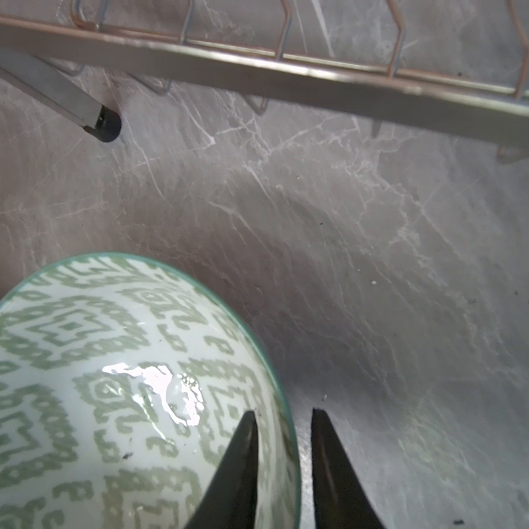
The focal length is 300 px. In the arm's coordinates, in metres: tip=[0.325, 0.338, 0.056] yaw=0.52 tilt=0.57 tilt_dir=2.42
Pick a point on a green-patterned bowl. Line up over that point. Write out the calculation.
Green-patterned bowl: pixel (116, 371)
Going straight down, the gripper lands at: (299, 381)
Gap right in the image ≈ -0.080 m
Gap up in the image ≈ 0.005 m
Image right, in the arm's axes = (cos(yaw), sin(yaw)) = (cos(0.52), sin(0.52)) = (0.868, 0.497)
Image up, in the arm's axes = (-sin(yaw), cos(yaw)) = (-0.497, 0.868)
Move = gap right · image right + gap up · image up = -0.080 · (0.868, 0.497) + 0.005 · (-0.497, 0.868) = (-0.072, -0.035) m
New position = tip + move = (0.325, 0.338) + (-0.072, -0.035) = (0.253, 0.303) m
Length of the move = √((-0.072)² + (-0.035)²) = 0.080 m
Lined up already (within 0.02 m)? 0.080 ≥ 0.02, so no
